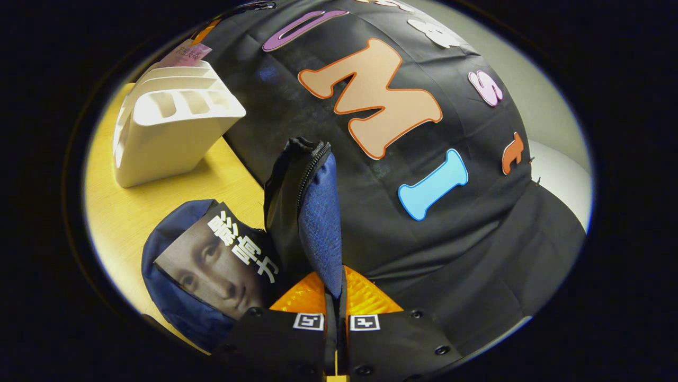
**Question:** Straight-line distance, point 390,235 to point 460,94 in mm?
**Answer:** 637 millimetres

**Question:** What's the distance to point 238,84 from the camera position in mm?
**Answer:** 385 millimetres

**Question:** If I'm looking through this camera, how far away is point 422,220 in mm?
**Answer:** 567 millimetres

**Question:** closest to cam between point 259,115 and point 390,235?
**Answer:** point 259,115

**Question:** Could you estimate how far point 460,94 is from the camera in mm?
**Answer:** 354 millimetres

